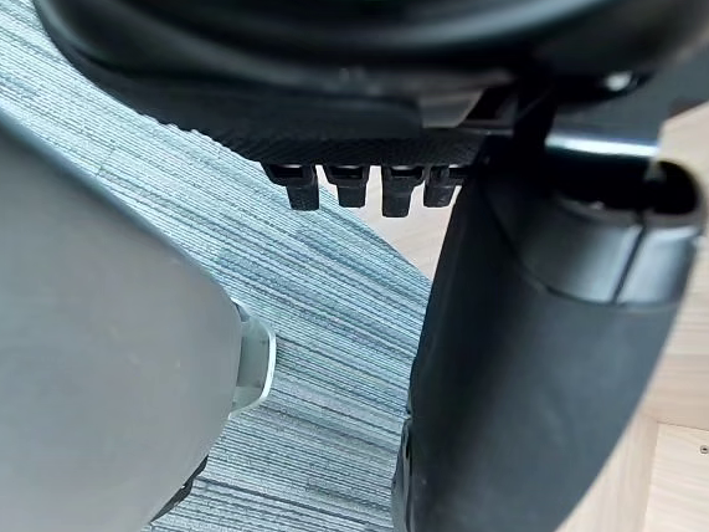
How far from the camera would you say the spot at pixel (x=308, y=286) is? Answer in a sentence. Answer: Along the camera's viewing axis, the spot at pixel (x=308, y=286) is 51.6 cm out.
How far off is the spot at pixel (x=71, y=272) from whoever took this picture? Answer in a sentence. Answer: As far as I can tell, the spot at pixel (x=71, y=272) is 7.7 cm from the camera.
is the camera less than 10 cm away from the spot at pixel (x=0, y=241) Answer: Yep.
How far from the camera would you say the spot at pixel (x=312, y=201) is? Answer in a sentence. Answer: The spot at pixel (x=312, y=201) is at a depth of 16.6 cm.
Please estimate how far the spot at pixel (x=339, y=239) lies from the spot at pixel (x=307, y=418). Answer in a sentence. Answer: The straight-line distance between the spot at pixel (x=339, y=239) and the spot at pixel (x=307, y=418) is 24.8 cm.
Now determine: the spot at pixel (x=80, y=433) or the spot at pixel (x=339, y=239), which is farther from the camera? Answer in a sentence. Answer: Between the spot at pixel (x=80, y=433) and the spot at pixel (x=339, y=239), the greater distance from the camera belongs to the spot at pixel (x=339, y=239).
